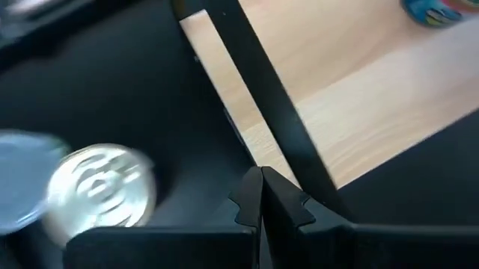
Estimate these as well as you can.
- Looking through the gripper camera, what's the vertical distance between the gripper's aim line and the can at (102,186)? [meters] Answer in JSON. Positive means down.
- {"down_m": 0.05}
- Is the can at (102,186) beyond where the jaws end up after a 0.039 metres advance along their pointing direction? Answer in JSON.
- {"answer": true}
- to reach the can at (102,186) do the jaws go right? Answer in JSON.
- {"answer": false}
